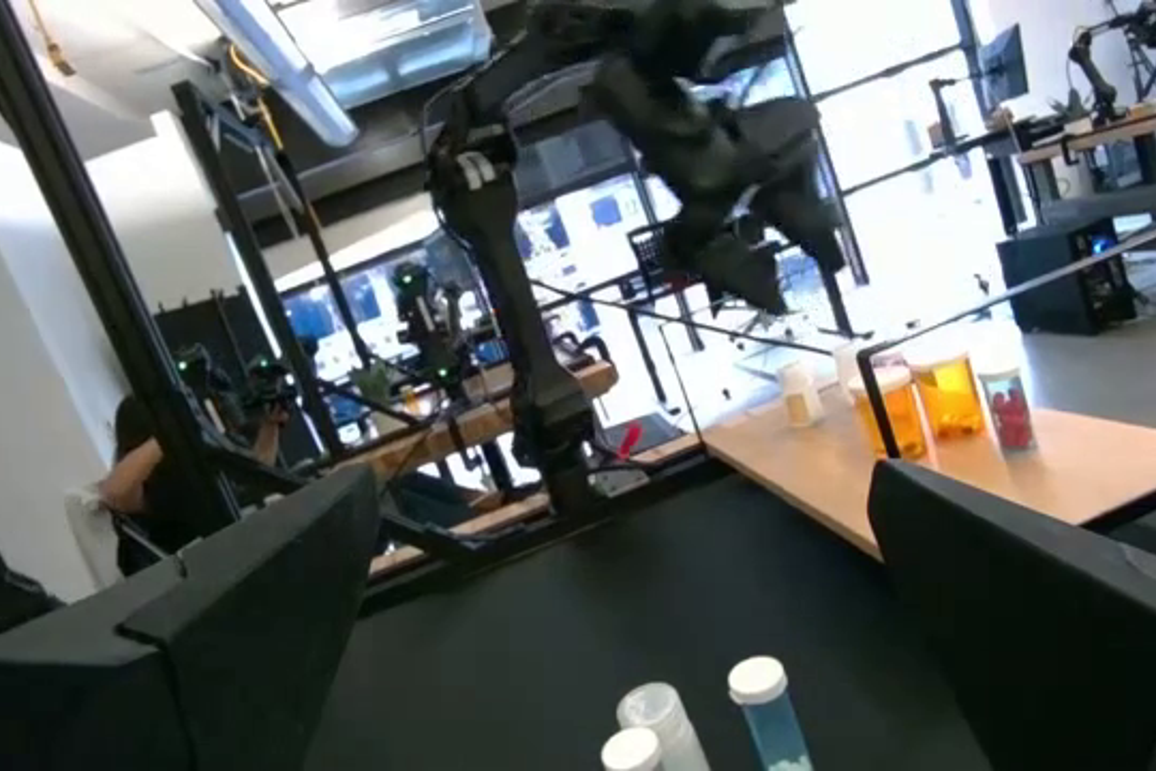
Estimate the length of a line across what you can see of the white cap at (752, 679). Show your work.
Physical size ≈ 2.7 cm
Endpoints: (728, 679), (786, 679)
Apparent size = 786 − 728 = 58 px
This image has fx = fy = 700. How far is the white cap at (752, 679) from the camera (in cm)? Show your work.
Depth = focal length × physical size ÷ apparent size = 700 × 2.7 ÷ 58 = 32.6 cm
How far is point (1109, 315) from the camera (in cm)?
320.1
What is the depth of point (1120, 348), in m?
2.92
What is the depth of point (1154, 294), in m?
3.19
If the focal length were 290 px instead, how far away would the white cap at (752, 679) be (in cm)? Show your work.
Depth = focal length × physical size ÷ apparent size = 290 × 2.7 ÷ 58 = 13.5 cm
